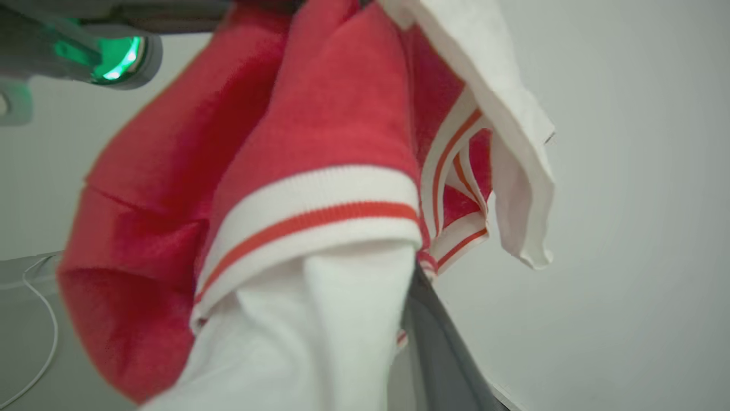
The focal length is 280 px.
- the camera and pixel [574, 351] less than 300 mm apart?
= no
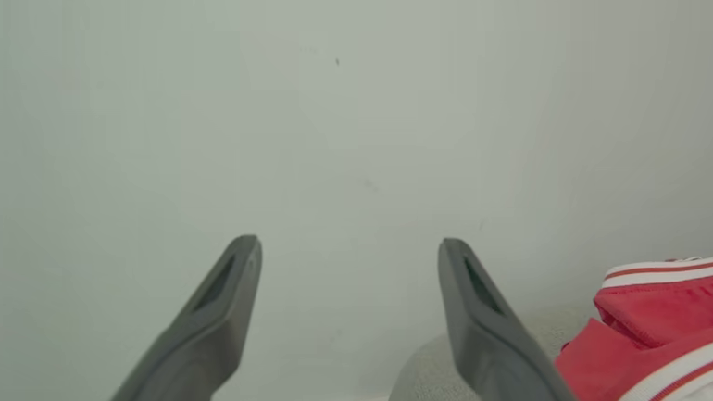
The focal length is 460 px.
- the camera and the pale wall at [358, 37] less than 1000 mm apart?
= yes
